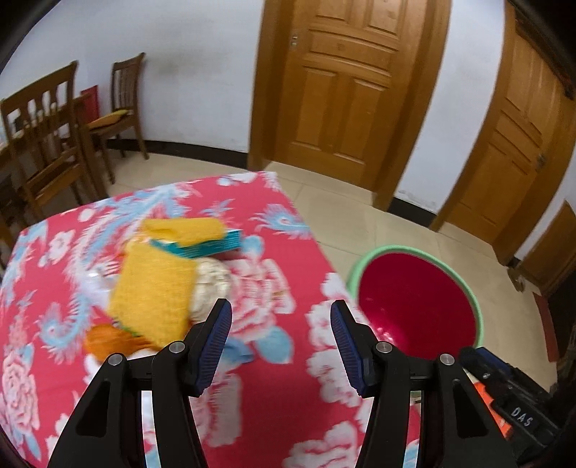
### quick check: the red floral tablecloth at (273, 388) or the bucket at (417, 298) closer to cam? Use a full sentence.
In this photo, of the red floral tablecloth at (273, 388) and the bucket at (417, 298), the one closer to the camera is the red floral tablecloth.

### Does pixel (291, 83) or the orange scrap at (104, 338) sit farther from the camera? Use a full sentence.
Measured from the camera, the farther of pixel (291, 83) and the orange scrap at (104, 338) is pixel (291, 83).

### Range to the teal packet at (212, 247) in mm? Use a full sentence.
The range from the camera to the teal packet at (212, 247) is 215 mm.

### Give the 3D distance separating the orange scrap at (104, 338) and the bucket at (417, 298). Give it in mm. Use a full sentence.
In the real scene, the orange scrap at (104, 338) and the bucket at (417, 298) are separated by 492 mm, point to point.

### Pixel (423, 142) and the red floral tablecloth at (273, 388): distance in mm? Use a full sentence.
The actual distance between pixel (423, 142) and the red floral tablecloth at (273, 388) is close to 1347 mm.

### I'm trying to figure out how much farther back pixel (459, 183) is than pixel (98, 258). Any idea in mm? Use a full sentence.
Relative to the camera, pixel (459, 183) is deeper than pixel (98, 258) by 806 mm.

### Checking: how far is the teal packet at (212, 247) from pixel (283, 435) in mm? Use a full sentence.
The distance from the teal packet at (212, 247) to pixel (283, 435) is 189 mm.

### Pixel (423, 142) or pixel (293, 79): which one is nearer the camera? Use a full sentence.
In the depth comparison of pixel (423, 142) and pixel (293, 79), the closer one is pixel (423, 142).

